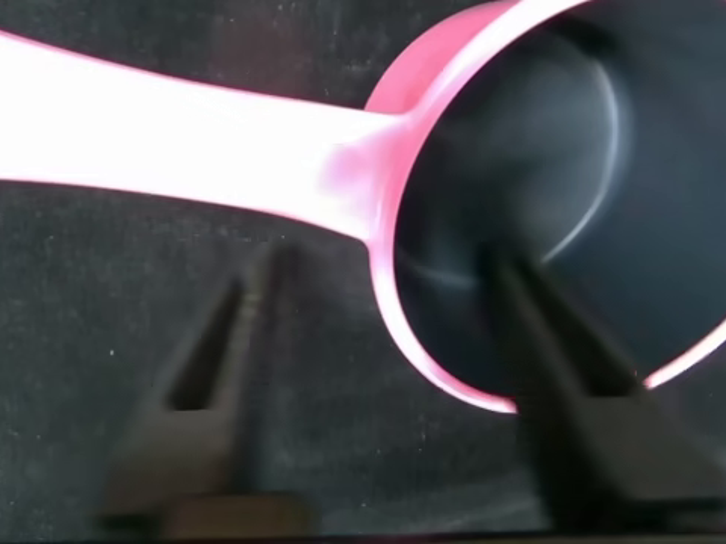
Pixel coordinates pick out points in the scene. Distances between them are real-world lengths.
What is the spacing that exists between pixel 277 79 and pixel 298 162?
0.176ft

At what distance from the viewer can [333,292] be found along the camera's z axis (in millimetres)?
141

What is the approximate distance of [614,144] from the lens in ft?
0.450

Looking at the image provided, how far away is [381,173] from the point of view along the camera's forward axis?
0.075 m

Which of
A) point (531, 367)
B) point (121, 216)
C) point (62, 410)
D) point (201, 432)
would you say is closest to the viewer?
point (201, 432)

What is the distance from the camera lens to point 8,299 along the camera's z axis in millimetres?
124

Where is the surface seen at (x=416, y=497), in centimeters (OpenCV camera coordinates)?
(2.0, 8.5, 18.6)

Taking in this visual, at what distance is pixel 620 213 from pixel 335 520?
144 millimetres

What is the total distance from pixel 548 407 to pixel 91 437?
134 mm

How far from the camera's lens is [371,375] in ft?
0.514

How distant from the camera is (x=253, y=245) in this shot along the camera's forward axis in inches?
5.13

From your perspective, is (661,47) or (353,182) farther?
(661,47)

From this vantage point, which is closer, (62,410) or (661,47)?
(661,47)

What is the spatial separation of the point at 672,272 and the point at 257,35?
4.44 inches

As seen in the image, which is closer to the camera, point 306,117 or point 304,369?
point 306,117

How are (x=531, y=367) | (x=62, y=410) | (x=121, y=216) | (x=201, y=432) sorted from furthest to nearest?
(x=62, y=410), (x=121, y=216), (x=531, y=367), (x=201, y=432)

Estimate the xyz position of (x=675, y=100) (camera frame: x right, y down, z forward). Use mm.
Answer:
(71, -39, 114)

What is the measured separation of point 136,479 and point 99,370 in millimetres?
87

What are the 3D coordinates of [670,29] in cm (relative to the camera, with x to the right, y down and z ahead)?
(5.9, -4.7, 9.7)

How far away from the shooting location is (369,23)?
11.3 centimetres

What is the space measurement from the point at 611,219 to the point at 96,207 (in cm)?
13.9

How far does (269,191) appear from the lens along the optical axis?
0.071 metres

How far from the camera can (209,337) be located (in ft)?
0.280
